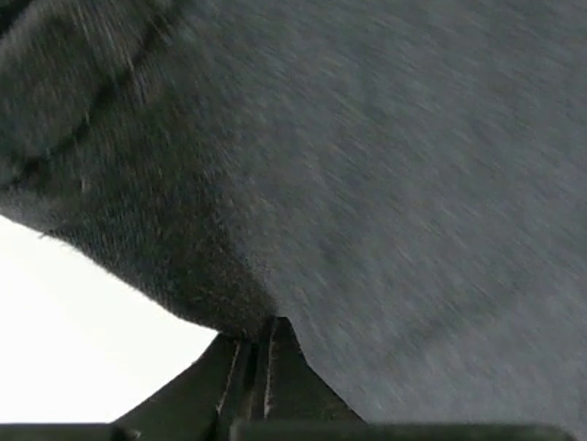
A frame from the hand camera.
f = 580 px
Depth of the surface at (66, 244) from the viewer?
12.9 centimetres
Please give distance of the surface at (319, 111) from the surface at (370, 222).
3.3 centimetres
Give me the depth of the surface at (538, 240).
15.4 centimetres
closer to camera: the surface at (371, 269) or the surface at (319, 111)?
the surface at (319, 111)
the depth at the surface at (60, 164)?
11.4 centimetres
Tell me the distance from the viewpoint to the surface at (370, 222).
13.9 centimetres
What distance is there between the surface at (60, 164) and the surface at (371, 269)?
7.9 centimetres
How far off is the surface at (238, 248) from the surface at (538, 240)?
8.1 centimetres
